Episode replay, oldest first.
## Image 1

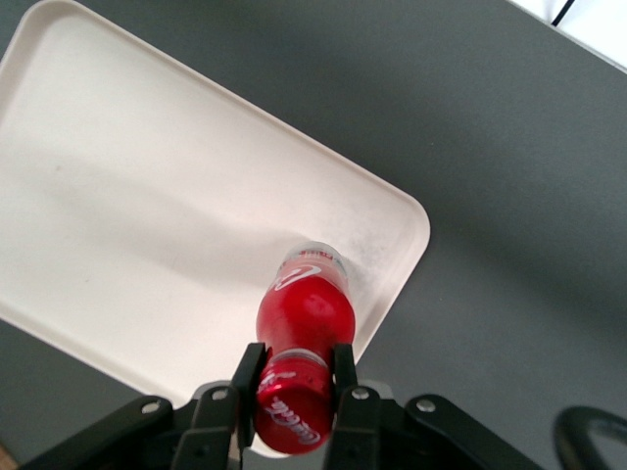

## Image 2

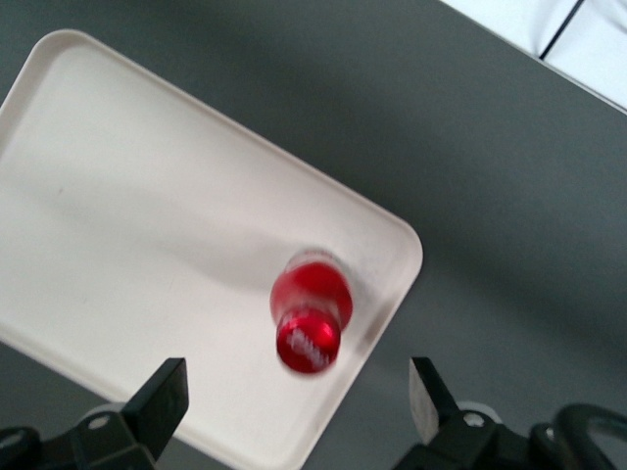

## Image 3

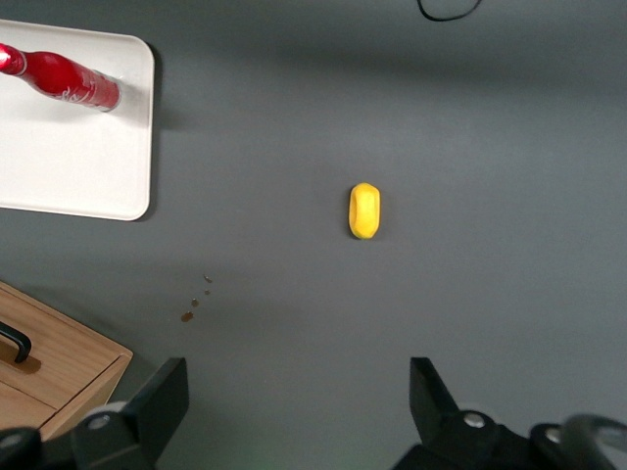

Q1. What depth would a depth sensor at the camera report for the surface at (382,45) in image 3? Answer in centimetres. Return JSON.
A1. {"value_cm": 54.9}

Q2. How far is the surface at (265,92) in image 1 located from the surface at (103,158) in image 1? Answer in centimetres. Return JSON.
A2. {"value_cm": 15.0}

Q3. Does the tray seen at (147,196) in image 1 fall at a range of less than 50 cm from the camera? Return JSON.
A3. {"value": true}

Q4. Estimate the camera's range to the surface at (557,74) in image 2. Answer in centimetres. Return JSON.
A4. {"value_cm": 33.8}

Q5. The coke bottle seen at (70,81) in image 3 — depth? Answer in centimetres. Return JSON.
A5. {"value_cm": 44.6}

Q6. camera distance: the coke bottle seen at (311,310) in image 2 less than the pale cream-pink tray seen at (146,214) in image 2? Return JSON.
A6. {"value": true}

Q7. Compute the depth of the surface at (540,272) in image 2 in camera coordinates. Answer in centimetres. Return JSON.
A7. {"value_cm": 34.9}

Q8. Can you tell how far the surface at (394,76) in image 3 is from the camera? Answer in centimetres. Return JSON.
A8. {"value_cm": 55.7}

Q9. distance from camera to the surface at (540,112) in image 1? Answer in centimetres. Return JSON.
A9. {"value_cm": 32.8}

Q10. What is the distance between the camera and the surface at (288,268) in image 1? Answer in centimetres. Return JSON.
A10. {"value_cm": 20.3}

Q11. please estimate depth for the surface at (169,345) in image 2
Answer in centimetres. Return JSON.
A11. {"value_cm": 34.3}

